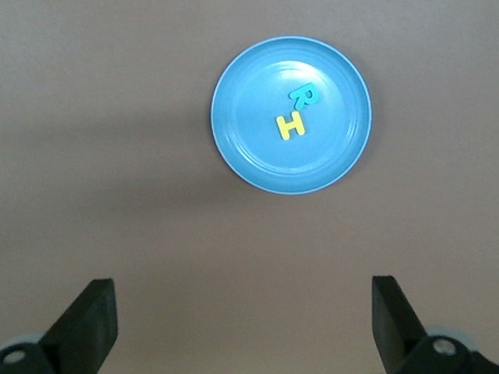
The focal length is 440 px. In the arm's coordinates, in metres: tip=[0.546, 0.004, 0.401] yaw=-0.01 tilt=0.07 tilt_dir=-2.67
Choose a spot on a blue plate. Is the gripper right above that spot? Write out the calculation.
Blue plate: pixel (290, 103)
Spot straight below the gripper: (280, 126)
Error right in the image ≈ 0.012 m
Error up in the image ≈ 0.029 m
Image right, in the arm's axes = (cos(yaw), sin(yaw)) = (cos(-0.01), sin(-0.01)) = (1.000, -0.010)
Image up, in the arm's axes = (-sin(yaw), cos(yaw)) = (0.010, 1.000)
Move = error right × image right + error up × image up = 0.012 × (1.000, -0.010) + 0.029 × (0.010, 1.000) = (0.012, 0.029) m
Goal = tip + move = (0.546, 0.004) + (0.012, 0.029) = (0.558, 0.033) m
Distance to move = √(0.012² + 0.029²) = 0.031 m
Lined up (within 0.02 m)? 0.031 ≥ 0.02, so no
